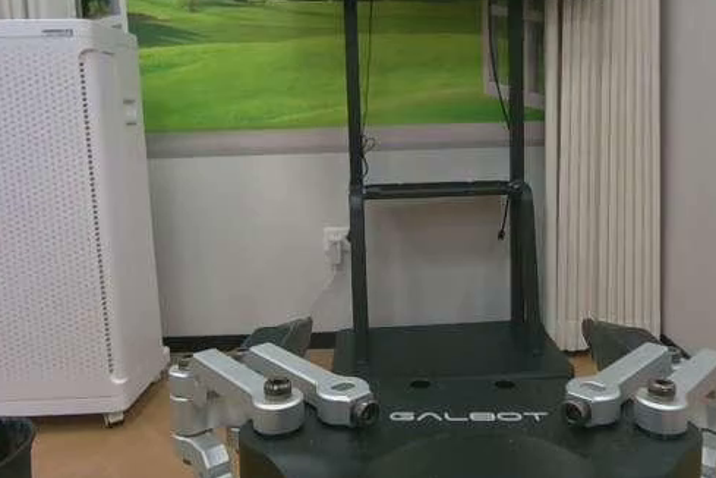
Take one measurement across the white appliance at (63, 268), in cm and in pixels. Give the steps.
True size: about 100.3 cm
Opposite edges: (63, 19), (63, 414)
Size in the image = 414 - 19 = 395 px
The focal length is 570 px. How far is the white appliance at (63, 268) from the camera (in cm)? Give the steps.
Distance = focal length * true size / size in the image = 570 * 100.3 / 395 = 144.7 cm
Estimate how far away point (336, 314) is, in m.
2.02
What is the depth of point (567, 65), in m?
1.78
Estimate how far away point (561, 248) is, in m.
1.86
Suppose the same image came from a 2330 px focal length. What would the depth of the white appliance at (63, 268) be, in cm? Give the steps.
Distance = focal length * true size / size in the image = 2330 * 100.3 / 395 = 591.6 cm
